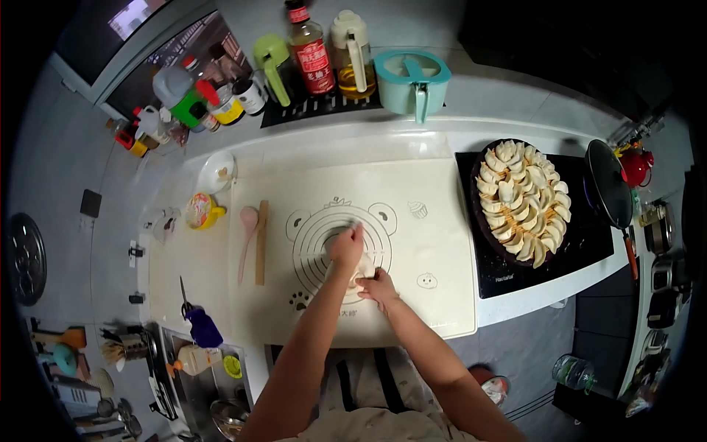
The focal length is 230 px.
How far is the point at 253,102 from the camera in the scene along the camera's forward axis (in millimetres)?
506

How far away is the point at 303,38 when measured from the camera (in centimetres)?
29.9

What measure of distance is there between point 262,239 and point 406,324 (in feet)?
1.455

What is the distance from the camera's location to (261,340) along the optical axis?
55.5 centimetres

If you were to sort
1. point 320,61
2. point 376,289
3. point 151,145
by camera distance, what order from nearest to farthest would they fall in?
point 320,61
point 376,289
point 151,145

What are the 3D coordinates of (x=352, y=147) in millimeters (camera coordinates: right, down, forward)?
(-2, -228, 667)

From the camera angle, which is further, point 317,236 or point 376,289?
point 317,236

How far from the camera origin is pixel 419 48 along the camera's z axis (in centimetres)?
35.9

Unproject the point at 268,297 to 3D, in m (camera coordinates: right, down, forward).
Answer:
(-0.243, 0.211, 0.589)

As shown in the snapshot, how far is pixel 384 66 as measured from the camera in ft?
1.143

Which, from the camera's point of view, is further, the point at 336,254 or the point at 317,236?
the point at 317,236

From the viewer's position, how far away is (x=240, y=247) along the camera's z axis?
622 millimetres

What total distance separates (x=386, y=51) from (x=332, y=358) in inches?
33.68

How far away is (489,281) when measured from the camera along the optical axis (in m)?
0.525

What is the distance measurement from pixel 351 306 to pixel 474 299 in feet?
1.096

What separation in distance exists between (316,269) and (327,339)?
264 mm

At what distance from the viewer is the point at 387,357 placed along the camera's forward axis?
1.859 feet

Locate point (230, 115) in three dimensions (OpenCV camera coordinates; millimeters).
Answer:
(-354, -307, 529)

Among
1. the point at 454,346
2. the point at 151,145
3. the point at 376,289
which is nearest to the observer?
the point at 376,289

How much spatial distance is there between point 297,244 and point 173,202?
1.923ft

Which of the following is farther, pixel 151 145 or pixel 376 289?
pixel 151 145

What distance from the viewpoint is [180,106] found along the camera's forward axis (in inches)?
17.85

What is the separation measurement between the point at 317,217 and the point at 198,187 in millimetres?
474
